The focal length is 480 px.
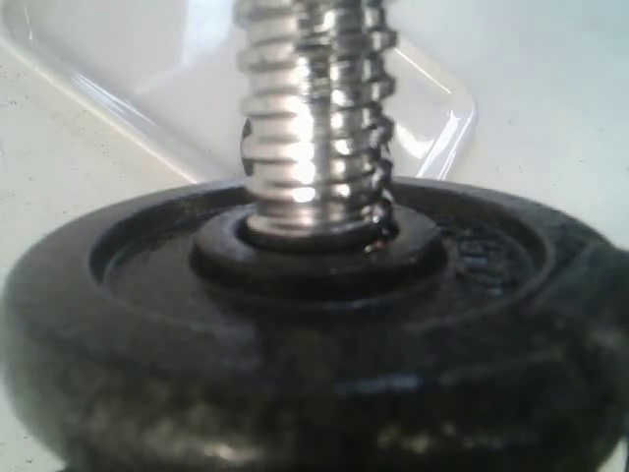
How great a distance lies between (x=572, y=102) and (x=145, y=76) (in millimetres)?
332

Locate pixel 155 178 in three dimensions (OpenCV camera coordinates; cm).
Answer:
(-8.3, -1.9, 25.6)

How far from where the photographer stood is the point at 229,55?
311 millimetres

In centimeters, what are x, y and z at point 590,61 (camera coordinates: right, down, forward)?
(24.9, -13.7, 43.9)

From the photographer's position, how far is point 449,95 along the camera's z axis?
0.360 metres

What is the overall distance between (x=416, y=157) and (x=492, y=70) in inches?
5.02

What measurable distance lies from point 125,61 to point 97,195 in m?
0.089

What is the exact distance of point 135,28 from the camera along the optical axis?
0.975 feet

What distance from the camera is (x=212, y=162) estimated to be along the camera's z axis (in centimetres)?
27.1

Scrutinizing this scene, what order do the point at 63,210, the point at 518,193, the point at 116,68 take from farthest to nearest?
1. the point at 518,193
2. the point at 116,68
3. the point at 63,210

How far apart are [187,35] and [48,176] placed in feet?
0.414

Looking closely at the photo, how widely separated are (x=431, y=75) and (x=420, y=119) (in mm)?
46

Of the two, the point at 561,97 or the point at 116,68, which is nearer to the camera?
the point at 116,68

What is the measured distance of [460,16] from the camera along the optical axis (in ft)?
1.342

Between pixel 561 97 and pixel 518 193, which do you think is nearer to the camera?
pixel 518 193

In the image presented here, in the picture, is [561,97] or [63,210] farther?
[561,97]

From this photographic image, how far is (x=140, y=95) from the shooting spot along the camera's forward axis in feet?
0.908

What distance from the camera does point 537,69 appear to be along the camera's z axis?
0.409m

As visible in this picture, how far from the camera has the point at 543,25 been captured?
1.453 feet

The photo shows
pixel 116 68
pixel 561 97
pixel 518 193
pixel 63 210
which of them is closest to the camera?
pixel 63 210

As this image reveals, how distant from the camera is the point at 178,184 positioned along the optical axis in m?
0.259

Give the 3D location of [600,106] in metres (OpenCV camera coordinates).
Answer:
(0.242, -0.090, 0.411)

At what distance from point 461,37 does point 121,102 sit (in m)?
0.272
